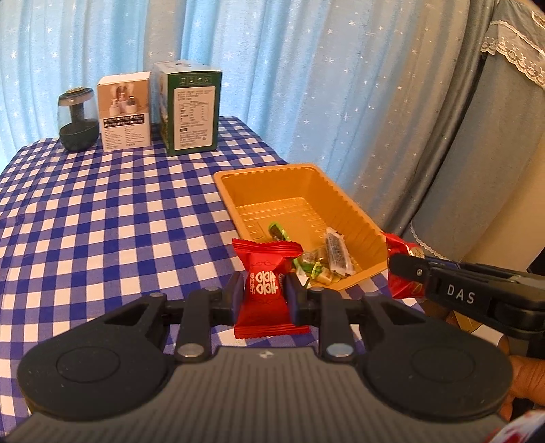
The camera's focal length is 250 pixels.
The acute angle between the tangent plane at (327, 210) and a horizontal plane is 76 deg.
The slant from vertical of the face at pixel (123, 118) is 3 deg.
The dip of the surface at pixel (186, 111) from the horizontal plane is 88 deg.
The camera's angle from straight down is 48 deg.
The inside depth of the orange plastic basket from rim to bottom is 65 millimeters.
